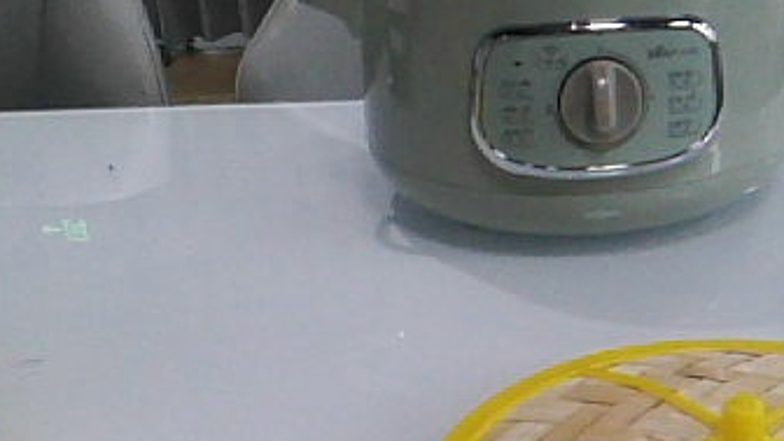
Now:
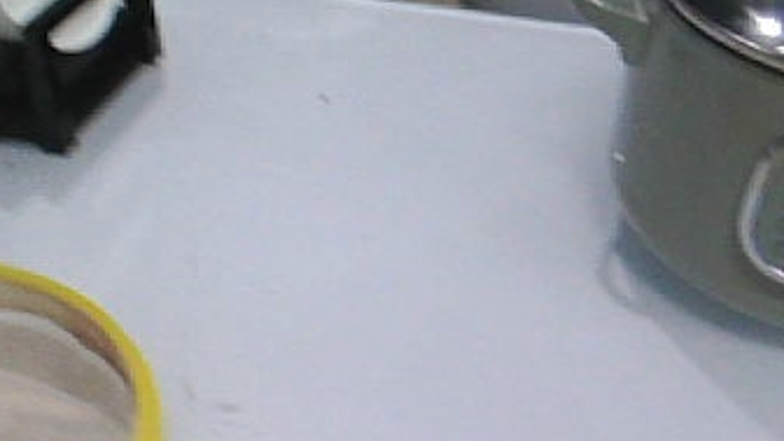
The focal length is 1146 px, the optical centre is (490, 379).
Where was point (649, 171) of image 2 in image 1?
[396, 118]
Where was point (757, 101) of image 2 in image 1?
[461, 11]
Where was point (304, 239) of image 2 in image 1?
[98, 252]
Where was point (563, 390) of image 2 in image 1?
[353, 305]
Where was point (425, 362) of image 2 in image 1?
[222, 308]
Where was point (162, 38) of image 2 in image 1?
out of view
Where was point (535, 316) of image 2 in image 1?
[321, 266]
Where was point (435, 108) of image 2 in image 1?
[215, 161]
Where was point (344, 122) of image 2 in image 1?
[130, 180]
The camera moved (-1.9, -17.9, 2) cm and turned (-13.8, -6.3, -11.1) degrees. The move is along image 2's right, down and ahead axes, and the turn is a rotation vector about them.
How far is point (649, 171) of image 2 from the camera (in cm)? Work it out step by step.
In image 1: (396, 118)
Lens distortion: small
Corrected for the turn = (396, 118) rotated by (13.8, 6.3, 11.1) degrees = (604, -196)
Parallax in y = -196 - 171 = -367 px
Pixels from centre = -196 - 379 = -575 px
Depth = (focal length × move down - pixels from centre × move ahead) / parallax = (1146 × (-17.9) - (-575) × 2) / (-367) = (-20513.4 - (-1150)) / (-367) = -19363.4 / (-367) = 52.8 cm
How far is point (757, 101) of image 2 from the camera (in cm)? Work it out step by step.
In image 1: (461, 11)
Lens distortion: small
Corrected for the turn = (461, 11) rotated by (13.8, 6.3, 11.1) degrees = (701, -314)
Parallax in y = -314 - 101 = -415 px
Pixels from centre = -314 - 379 = -693 px
Depth = (focal length × move down - pixels from centre × move ahead) / parallax = (1146 × (-17.9) - (-693) × 2) / (-415) = (-20513.4 - (-1386)) / (-415) = -19127.4 / (-415) = 46.1 cm
